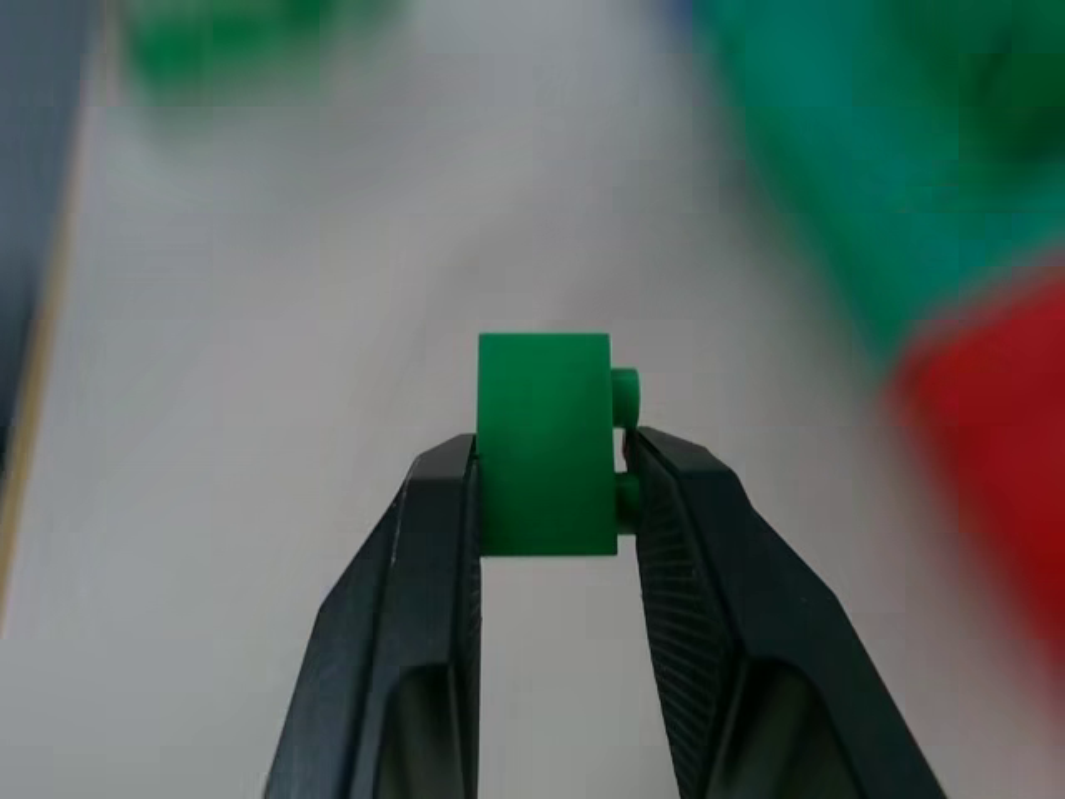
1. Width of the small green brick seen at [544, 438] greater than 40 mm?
No.
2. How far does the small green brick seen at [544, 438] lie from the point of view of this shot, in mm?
92 mm.
